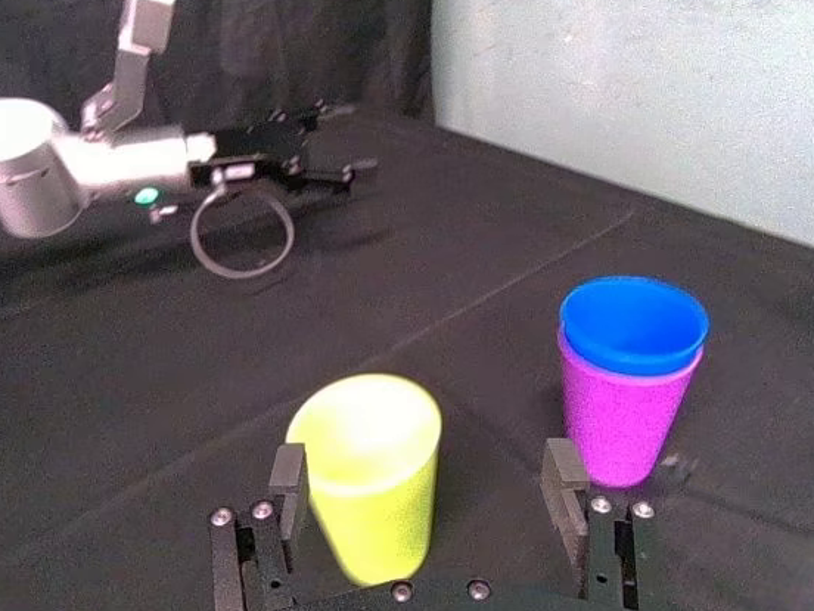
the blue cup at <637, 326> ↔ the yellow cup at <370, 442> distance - 152 mm
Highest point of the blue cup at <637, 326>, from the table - 93 mm
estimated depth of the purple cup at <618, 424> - 269 mm
